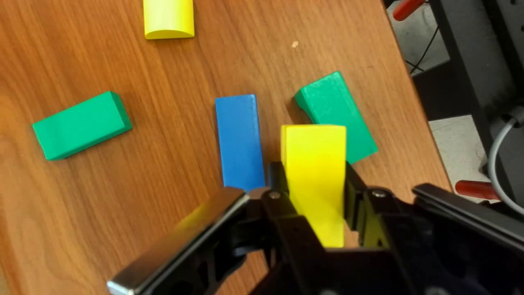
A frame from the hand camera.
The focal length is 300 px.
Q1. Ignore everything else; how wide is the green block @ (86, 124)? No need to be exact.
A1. 3 centimeters

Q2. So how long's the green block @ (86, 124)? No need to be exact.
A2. 6 centimeters

